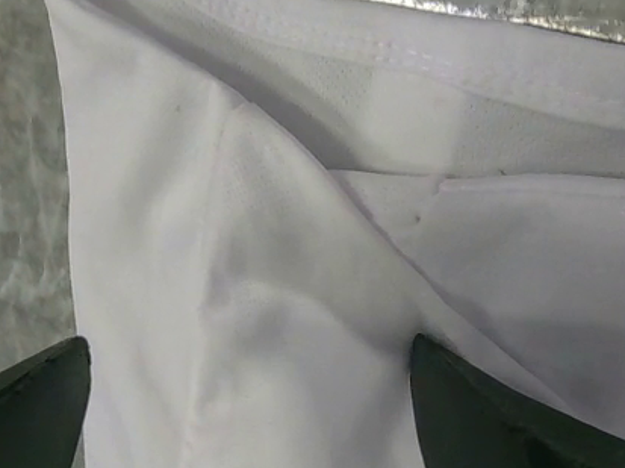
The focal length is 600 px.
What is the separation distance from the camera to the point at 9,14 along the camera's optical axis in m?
0.228

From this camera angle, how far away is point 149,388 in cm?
20.7

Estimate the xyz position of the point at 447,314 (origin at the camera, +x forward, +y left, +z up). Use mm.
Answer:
(140, -31, -19)

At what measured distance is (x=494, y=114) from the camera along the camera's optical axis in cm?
13.2

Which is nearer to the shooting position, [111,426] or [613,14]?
[613,14]

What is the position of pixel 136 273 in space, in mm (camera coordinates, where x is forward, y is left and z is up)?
(197, 59, -13)

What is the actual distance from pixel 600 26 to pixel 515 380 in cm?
7.4

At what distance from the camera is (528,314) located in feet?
0.439

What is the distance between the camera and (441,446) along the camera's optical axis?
0.393 feet

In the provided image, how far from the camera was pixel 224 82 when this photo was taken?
17.1cm

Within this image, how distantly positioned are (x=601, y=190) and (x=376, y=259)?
0.163 ft

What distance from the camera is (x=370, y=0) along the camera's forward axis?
14.3 centimetres

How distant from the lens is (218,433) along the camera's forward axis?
0.591 feet

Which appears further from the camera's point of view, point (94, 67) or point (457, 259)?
point (94, 67)

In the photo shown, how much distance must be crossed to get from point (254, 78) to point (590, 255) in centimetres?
9.6

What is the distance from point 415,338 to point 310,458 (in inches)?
2.00

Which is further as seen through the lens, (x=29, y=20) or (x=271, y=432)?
(x=29, y=20)

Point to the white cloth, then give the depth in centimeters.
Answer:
(273,373), 16.6 centimeters
